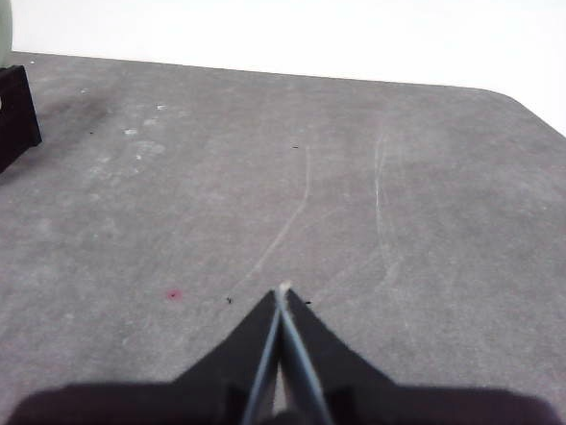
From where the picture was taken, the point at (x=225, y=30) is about 0.680 meters away.
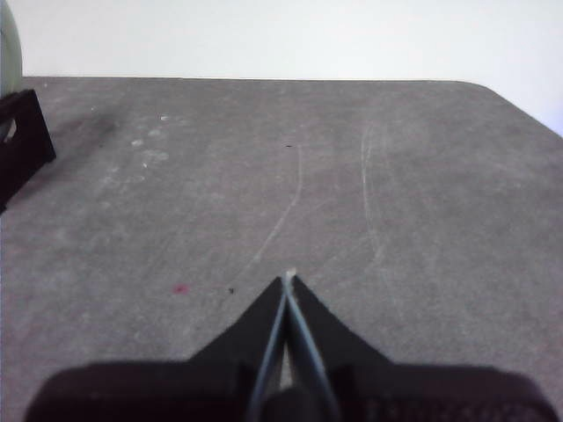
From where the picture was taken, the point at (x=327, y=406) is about 0.073 meters away.
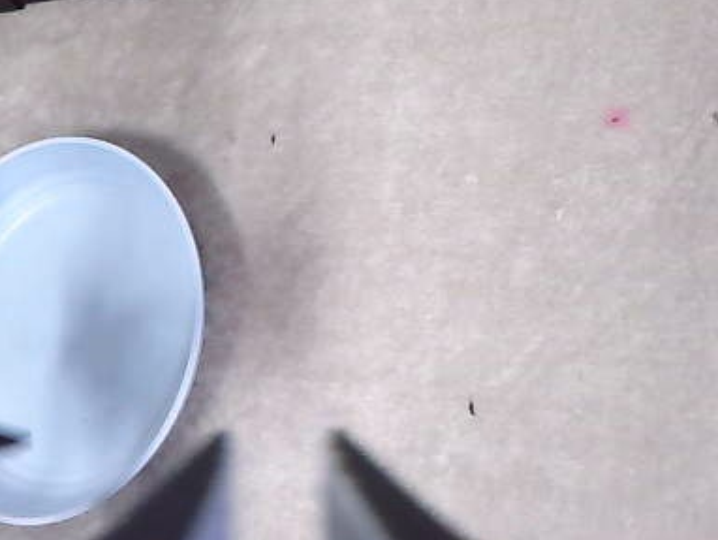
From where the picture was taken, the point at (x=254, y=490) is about 0.388 meters away.
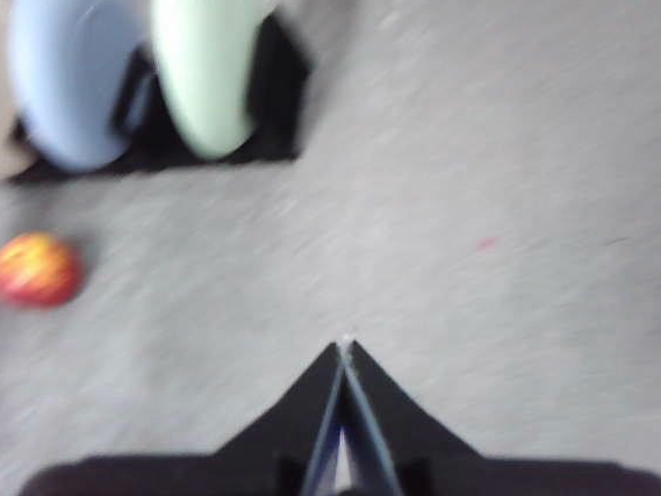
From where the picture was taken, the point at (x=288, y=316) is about 0.444 meters away.
